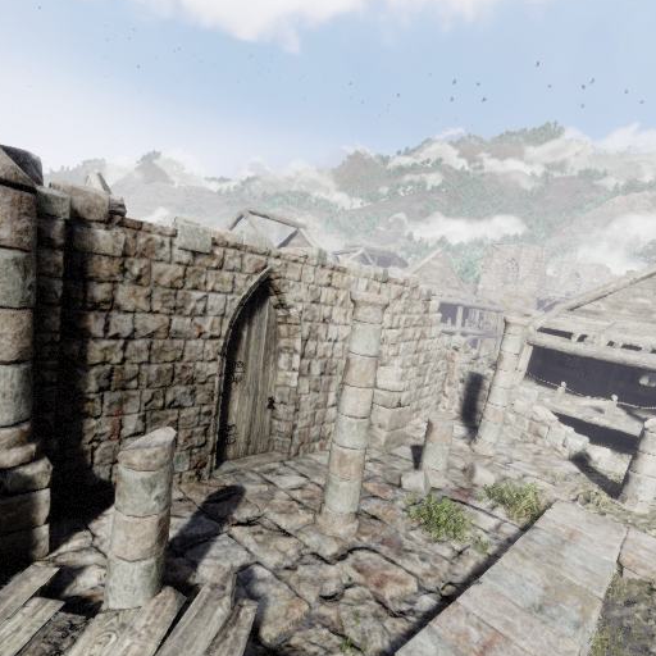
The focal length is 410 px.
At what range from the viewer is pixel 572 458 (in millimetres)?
13080

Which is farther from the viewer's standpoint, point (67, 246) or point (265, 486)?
point (265, 486)

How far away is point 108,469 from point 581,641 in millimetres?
6820

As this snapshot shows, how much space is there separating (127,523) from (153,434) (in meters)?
0.90

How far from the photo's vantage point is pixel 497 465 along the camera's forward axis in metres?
11.5

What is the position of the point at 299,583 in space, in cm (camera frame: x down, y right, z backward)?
(347, -40, -544)

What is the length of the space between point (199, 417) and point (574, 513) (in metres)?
7.83

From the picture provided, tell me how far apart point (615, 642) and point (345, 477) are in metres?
4.06

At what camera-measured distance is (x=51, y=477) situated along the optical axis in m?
4.94

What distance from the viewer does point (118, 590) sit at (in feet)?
13.3

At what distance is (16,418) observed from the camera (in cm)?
466

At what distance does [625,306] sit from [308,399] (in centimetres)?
1378

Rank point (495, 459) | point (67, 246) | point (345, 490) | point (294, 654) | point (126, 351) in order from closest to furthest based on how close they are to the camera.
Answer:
1. point (294, 654)
2. point (67, 246)
3. point (126, 351)
4. point (345, 490)
5. point (495, 459)

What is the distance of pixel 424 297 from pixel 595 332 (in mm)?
7200

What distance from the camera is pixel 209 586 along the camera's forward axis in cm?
418

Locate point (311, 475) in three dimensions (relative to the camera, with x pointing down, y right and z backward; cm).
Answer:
(317, -36, -864)

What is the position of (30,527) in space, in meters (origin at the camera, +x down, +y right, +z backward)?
(2.52, -3.76, -4.83)

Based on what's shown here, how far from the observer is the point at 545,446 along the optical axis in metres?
13.6

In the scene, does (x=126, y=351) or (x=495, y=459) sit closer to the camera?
(x=126, y=351)

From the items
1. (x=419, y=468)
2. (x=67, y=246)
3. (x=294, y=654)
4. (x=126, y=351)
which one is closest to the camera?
(x=294, y=654)

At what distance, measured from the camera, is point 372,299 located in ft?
20.7

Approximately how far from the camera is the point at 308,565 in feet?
19.1
